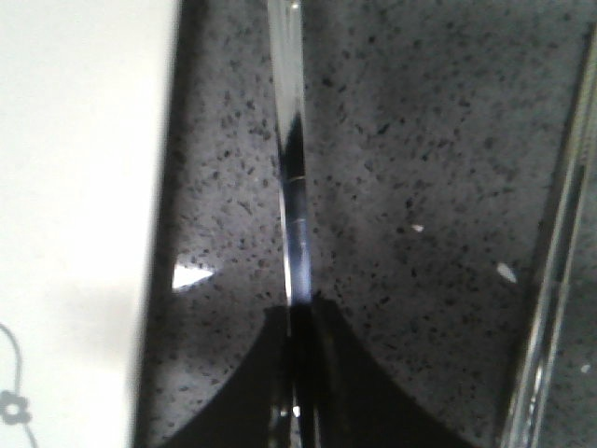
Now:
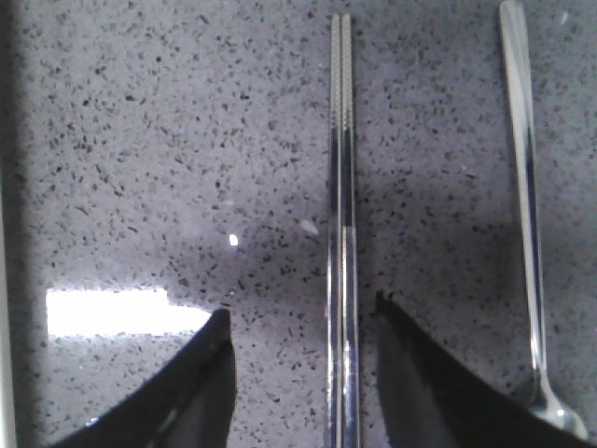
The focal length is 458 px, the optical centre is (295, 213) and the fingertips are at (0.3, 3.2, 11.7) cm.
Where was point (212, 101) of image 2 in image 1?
[424, 102]
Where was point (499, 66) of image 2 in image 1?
out of view
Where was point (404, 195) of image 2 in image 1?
out of view
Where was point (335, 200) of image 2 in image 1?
[547, 245]
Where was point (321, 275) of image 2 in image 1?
[510, 332]
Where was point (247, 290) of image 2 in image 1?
[418, 334]
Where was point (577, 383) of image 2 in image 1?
out of view
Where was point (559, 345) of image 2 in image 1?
out of view
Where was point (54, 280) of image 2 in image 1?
[199, 283]
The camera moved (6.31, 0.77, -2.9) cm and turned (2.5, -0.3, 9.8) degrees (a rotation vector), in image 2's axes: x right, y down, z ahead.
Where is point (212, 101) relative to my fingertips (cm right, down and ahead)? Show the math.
Match in image 1: (424, 102)
Lens distortion: small
Without the rotation = (424, 102) rotated by (-2.5, 0.3, -9.8) degrees = (406, 102)
Parallax in x = 406 − 212 = 194 px
Pixels from centre = 406 − 295 = 111 px
Depth = (focal length × move right − pixels from centre × move ahead) ÷ parallax = (458 × 6.31 − 111 × (-2.9)) ÷ 194 = (2889.98 − (-321.9)) ÷ 194 = 3211.88 ÷ 194 = 16.6 cm
Right of the camera = (x − centre x) × depth ÷ focal length = (212 − 295) × 16.6 ÷ 458 = -3.0 cm
Down from the camera = (y − centre y) × depth ÷ focal length = (101 − 213) × 16.6 ÷ 458 = -4.1 cm
Offset = (right, down, depth) − fingertips = (-3.0, -4.1, 16.6) − (0.3, 3.2, 11.7) = (-3.3, -7.3, 4.9) cm
Between the fingers? no
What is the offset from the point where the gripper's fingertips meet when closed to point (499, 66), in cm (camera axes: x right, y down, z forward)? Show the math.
Match in image 1: out of view, so can't triangulate
Estimated depth ≈ 16.7 cm
Right of the camera = (x − centre x) × depth ÷ focal length = (499 − 295) × 16.7 ÷ 458 = 7.4 cm
Down from the camera = (y − centre y) × depth ÷ focal length = (66 − 213) × 16.7 ÷ 458 = -5.4 cm
Offset = (right, down, depth) − fingertips = (7.4, -5.4, 16.7) − (0.3, 3.2, 11.7) = (7.1, -8.6, 5.0) cm
Between the fingers? no
